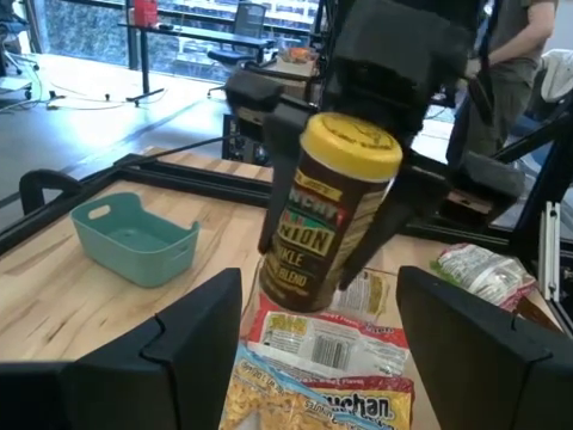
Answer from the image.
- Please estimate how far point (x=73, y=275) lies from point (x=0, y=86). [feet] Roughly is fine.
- 14 feet
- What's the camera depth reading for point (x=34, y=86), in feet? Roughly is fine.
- 13 feet
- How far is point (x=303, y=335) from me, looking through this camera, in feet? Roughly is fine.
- 1 foot
